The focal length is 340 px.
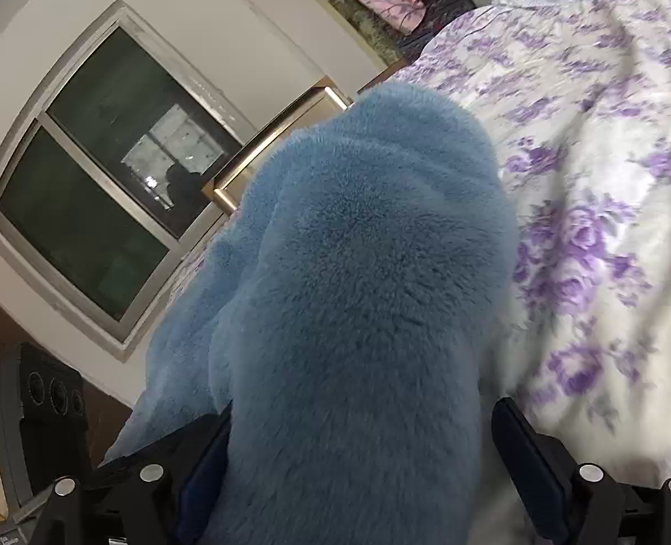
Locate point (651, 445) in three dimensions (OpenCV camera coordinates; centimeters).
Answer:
(8.6, 4.5, 5.4)

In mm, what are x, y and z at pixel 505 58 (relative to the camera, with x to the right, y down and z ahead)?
(218, -302, 361)

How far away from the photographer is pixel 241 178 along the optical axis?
129.9 centimetres

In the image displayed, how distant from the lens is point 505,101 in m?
0.275

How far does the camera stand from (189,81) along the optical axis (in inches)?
46.74

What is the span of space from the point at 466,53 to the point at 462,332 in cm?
60.1

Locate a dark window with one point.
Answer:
[93,199]

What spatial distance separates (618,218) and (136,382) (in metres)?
1.776

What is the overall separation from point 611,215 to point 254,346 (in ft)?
0.499

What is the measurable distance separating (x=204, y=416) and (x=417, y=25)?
1.285 metres

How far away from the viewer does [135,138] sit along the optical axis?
1236mm

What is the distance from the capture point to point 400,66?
4.137ft

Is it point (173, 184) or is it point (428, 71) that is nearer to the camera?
point (428, 71)

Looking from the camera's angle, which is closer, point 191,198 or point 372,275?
point 372,275

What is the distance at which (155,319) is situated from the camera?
1.474 m

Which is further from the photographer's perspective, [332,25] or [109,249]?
[109,249]

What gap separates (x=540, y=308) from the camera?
0.114 m

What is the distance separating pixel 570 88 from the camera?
0.214 metres
